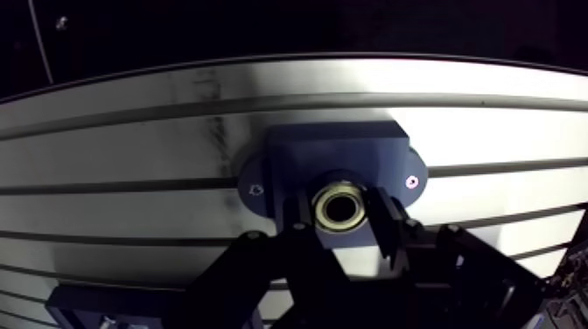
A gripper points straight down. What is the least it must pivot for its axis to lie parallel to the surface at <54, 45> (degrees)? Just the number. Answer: 90
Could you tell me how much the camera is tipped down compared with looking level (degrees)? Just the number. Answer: 62
